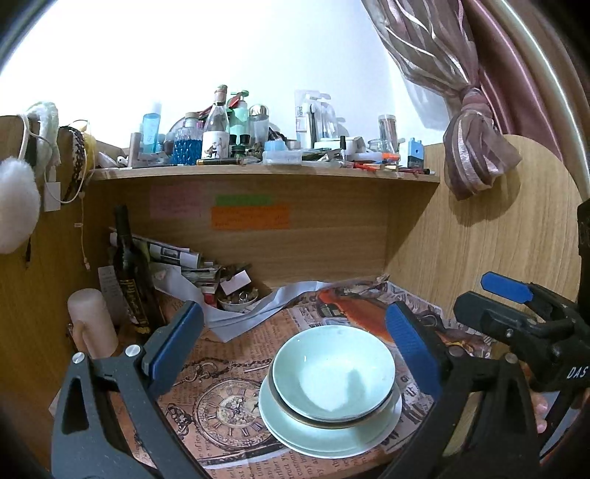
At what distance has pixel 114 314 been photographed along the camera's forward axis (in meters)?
0.357

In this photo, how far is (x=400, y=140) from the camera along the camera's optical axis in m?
0.608

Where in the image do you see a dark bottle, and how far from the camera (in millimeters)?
[131,273], 322 millimeters

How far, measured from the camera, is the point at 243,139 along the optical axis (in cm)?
42.3

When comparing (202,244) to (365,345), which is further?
(202,244)

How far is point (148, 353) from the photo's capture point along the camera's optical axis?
0.063m

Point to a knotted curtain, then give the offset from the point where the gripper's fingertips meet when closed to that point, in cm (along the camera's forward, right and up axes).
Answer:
[476,147], offset (11.6, 28.2, 17.3)

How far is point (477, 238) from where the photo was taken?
35.0 cm

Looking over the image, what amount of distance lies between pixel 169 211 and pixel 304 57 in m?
0.599

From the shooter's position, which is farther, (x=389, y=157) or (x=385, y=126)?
(x=385, y=126)

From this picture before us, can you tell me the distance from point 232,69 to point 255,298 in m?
0.634

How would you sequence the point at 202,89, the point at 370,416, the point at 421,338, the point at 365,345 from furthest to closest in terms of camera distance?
the point at 202,89
the point at 365,345
the point at 370,416
the point at 421,338

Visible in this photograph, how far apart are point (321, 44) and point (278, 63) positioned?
173 mm

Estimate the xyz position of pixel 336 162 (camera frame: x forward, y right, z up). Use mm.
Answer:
(395, 77, 136)

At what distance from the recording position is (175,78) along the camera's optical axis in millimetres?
460

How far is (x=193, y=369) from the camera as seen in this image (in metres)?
0.316

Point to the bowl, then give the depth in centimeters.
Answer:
(334, 372), 26.9 centimeters

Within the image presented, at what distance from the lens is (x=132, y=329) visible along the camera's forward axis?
363mm

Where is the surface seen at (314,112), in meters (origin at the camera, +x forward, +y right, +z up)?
(0.514, 0.052, 0.318)

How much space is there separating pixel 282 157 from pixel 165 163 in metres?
0.230

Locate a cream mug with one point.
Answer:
(92, 326)
